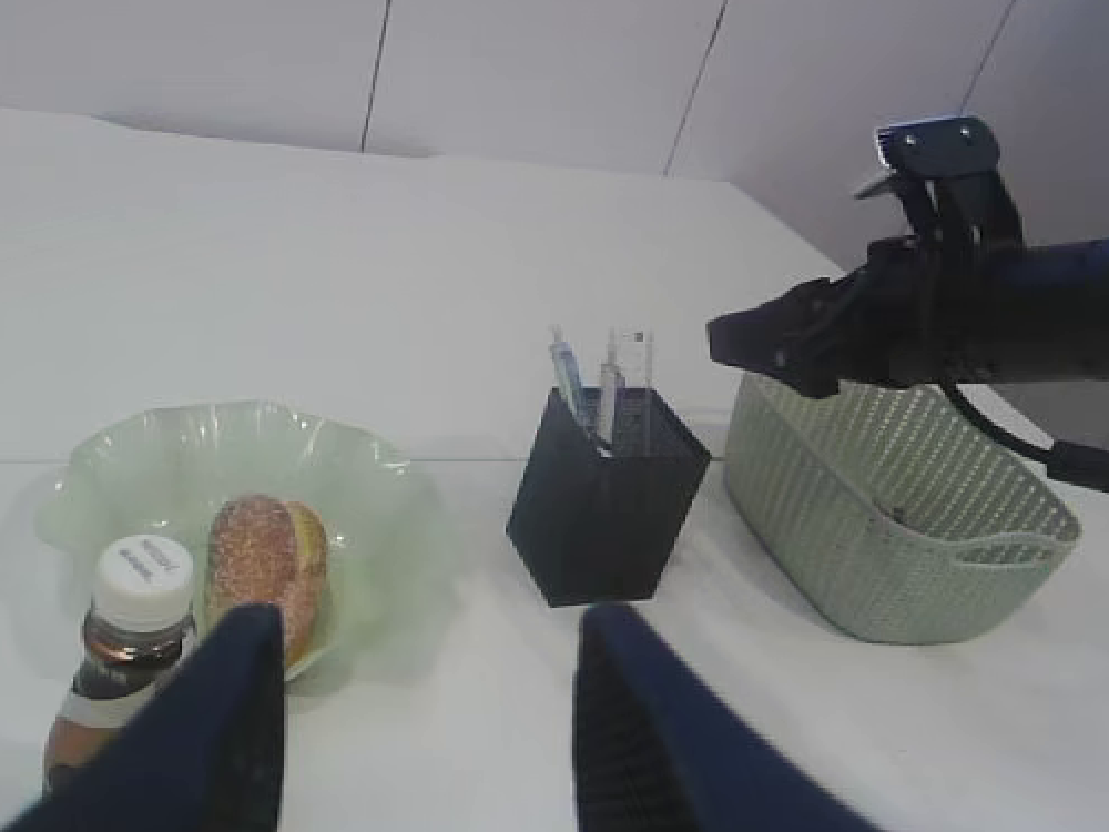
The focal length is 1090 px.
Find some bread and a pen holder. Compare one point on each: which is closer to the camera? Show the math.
Bread: pixel (265, 542), depth: about 53.9 cm
Pen holder: pixel (595, 520), depth: about 61.0 cm
Depths: 53.9 < 61.0
Closer: bread
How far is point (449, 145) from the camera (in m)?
1.28
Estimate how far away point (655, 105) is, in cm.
132.6
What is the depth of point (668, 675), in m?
0.10
